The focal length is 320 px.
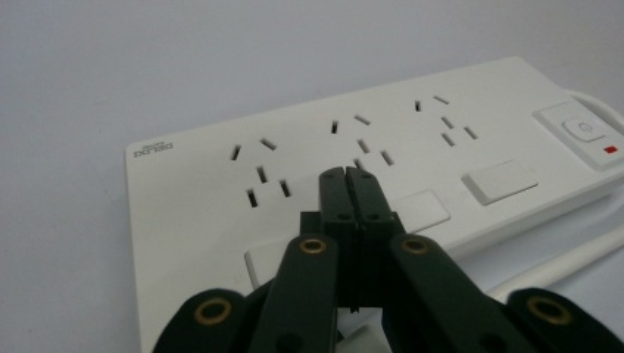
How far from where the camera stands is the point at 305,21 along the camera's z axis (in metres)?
0.24

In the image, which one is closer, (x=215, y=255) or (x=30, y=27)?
(x=215, y=255)

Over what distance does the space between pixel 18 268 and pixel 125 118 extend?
8.5cm

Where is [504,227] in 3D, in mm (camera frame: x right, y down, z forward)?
(72, 19, 119)

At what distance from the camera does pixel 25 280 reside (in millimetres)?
120

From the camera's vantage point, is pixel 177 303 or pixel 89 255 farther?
pixel 89 255

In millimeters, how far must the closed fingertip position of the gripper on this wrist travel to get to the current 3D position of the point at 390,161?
33

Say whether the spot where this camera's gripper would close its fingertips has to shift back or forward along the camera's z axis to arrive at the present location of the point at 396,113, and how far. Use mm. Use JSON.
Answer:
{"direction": "forward", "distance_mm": 35}

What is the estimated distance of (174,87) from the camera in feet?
0.62

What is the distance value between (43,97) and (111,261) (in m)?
0.12

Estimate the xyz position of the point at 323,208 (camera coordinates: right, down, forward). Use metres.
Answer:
(0.003, 0.008, 0.083)

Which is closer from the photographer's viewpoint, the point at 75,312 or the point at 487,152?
the point at 75,312

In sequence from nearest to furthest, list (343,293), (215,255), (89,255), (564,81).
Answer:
1. (343,293)
2. (215,255)
3. (89,255)
4. (564,81)

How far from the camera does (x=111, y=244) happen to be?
13.0 cm

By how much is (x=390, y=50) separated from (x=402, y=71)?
0.02m

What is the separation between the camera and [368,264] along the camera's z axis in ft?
0.26

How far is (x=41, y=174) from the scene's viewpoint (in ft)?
0.49

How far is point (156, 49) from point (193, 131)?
113 millimetres

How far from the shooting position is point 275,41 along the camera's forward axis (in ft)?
0.73

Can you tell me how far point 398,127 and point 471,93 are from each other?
49mm

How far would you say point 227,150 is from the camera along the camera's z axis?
131mm

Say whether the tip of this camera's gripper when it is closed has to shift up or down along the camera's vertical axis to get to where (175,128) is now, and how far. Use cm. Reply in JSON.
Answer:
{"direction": "up", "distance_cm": 3.3}

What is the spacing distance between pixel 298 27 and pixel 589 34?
9.08 inches

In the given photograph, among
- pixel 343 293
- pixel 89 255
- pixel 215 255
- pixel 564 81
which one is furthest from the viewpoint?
pixel 564 81

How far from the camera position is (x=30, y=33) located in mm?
215

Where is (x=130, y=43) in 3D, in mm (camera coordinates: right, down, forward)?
(-123, -90, 214)

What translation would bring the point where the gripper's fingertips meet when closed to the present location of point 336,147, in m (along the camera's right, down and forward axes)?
(0.000, -0.020, 0.021)
